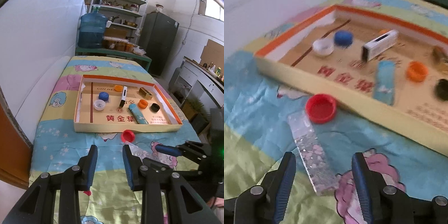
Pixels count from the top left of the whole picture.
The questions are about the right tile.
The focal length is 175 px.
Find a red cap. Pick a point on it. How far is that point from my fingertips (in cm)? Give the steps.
Where the fingertips would meet: at (326, 159), depth: about 12.9 cm
Red cap: at (321, 108), depth: about 18.2 cm
Ahead = object depth - fingertip depth = 18.2 - 12.9 = 5.3 cm
Right of the fingertips: about -0.5 cm
Down from the fingertips: about -4.0 cm
Straight-line distance = sqrt(ahead^2 + right^2 + down^2) = sqrt(5.3^2 + (-0.5)^2 + (-4.0)^2) = 6.7 cm
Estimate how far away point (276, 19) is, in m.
0.337
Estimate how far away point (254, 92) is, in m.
0.208
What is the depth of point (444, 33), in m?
0.326
